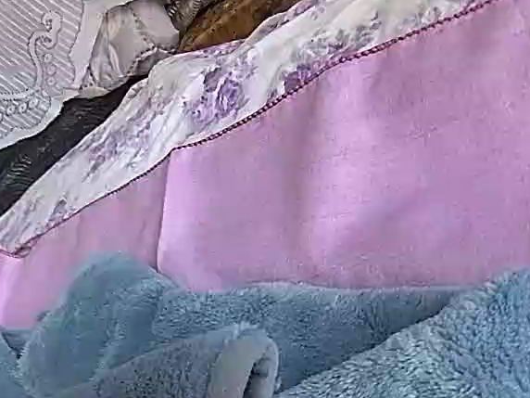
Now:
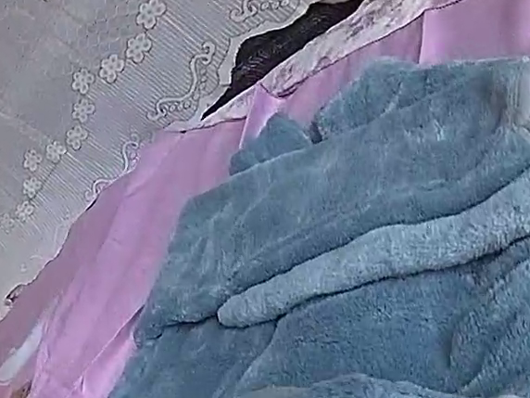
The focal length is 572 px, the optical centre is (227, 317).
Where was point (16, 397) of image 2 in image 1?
out of view
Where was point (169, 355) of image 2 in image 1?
out of view
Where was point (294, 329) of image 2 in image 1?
out of view
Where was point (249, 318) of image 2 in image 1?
out of view
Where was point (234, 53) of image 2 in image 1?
out of view
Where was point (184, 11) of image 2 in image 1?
out of view
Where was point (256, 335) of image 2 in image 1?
out of view
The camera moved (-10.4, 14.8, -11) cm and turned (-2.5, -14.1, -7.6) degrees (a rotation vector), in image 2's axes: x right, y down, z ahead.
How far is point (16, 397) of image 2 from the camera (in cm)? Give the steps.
In image 1: out of view, so can't triangulate
Estimated depth ≈ 64.9 cm
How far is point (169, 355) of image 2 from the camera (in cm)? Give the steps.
In image 1: out of view, so can't triangulate
Estimated depth ≈ 39.7 cm
